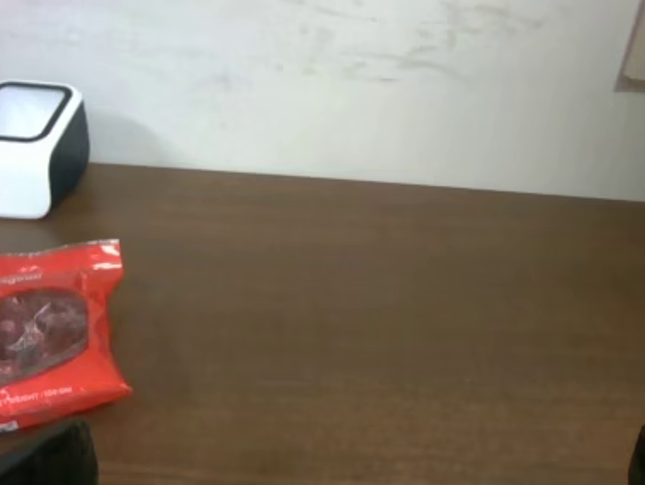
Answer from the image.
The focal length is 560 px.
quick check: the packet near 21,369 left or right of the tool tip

Should be left.

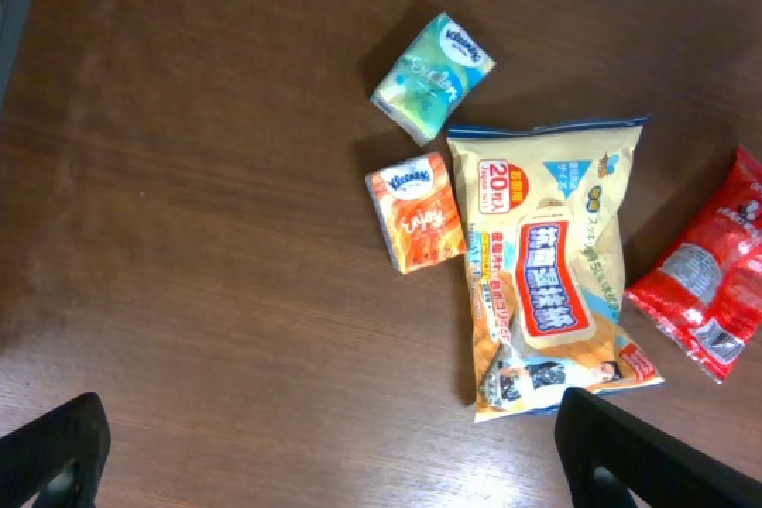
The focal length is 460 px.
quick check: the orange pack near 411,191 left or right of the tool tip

Should be right.

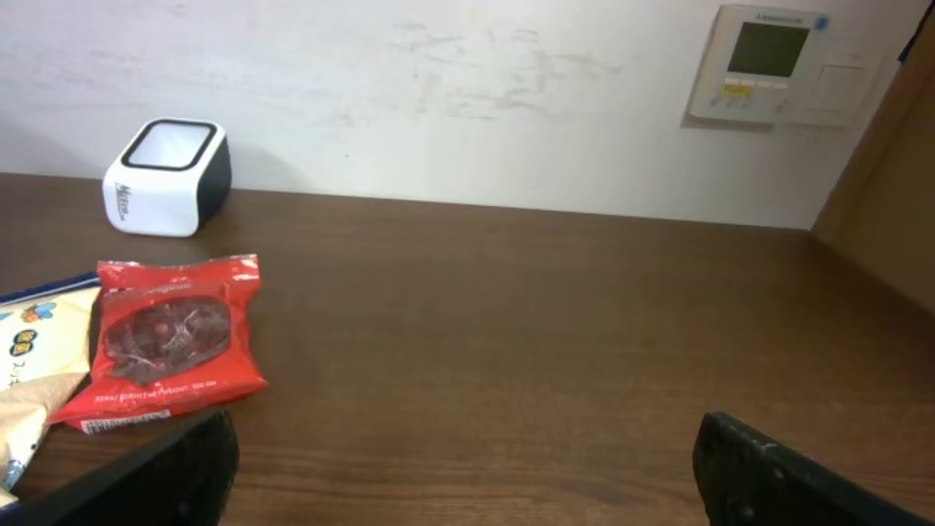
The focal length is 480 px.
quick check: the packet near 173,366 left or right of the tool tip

Should be left.

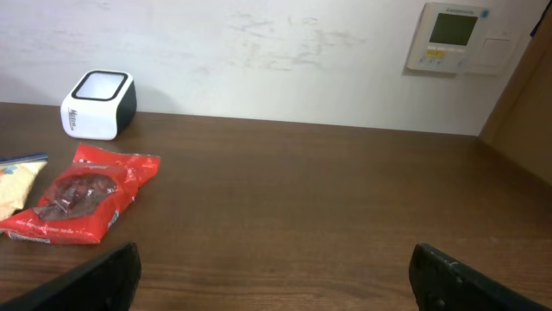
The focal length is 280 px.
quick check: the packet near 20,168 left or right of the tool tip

Should be left.

